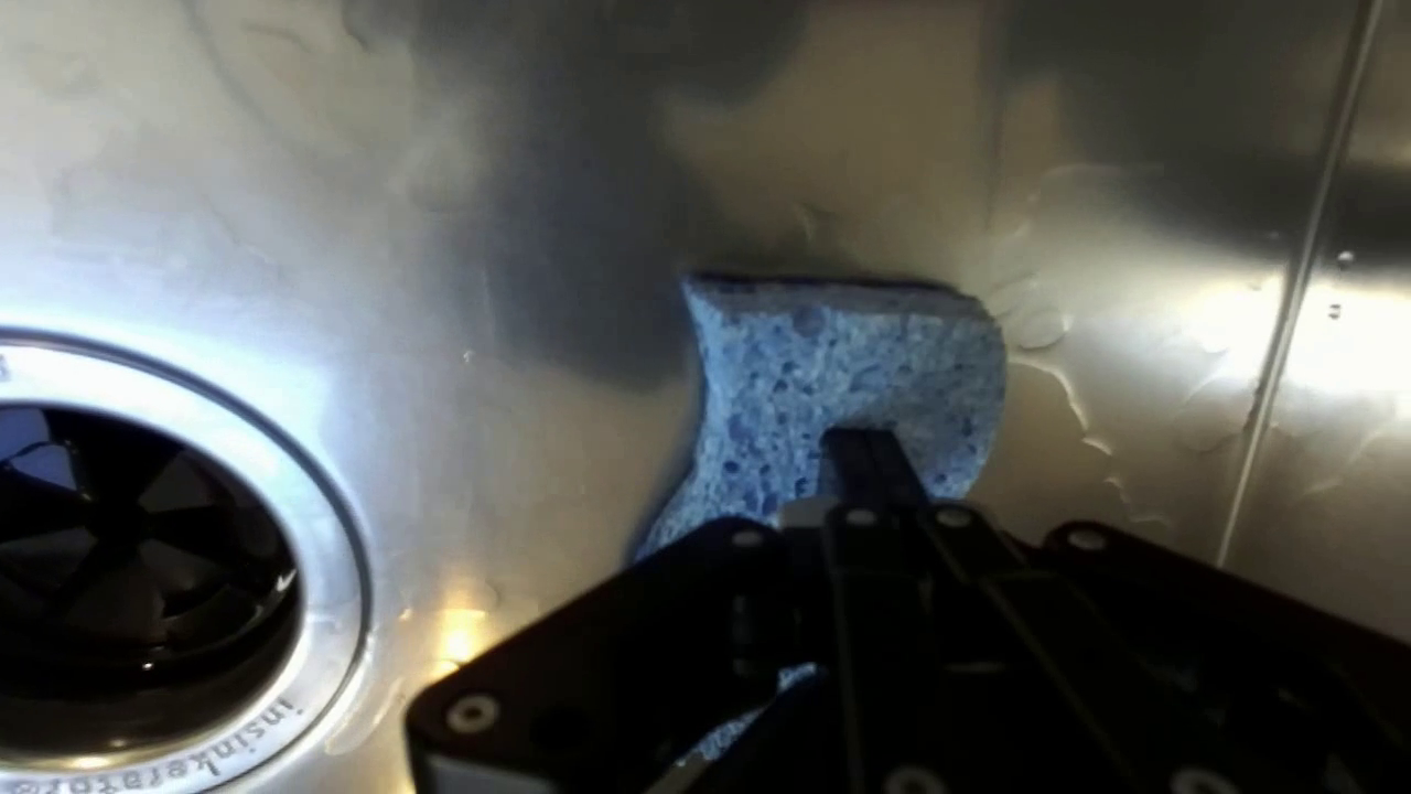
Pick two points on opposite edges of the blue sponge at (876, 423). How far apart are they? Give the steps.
Real span ≈ 6.6 cm
Endpoints: (700, 418), (997, 428)
Span in the image = √((997 − 700)² + (428 − 418)²) = 297 px
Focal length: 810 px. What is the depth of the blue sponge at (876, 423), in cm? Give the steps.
Distance = focal length × real span / span in the image = 810 × 6.6 / 297 = 18.0 cm
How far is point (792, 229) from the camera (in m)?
0.16
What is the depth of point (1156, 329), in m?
0.19
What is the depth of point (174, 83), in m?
0.13
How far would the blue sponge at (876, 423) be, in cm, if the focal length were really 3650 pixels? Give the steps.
Distance = focal length × real span / span in the image = 3650 × 6.6 / 297 = 81.1 cm
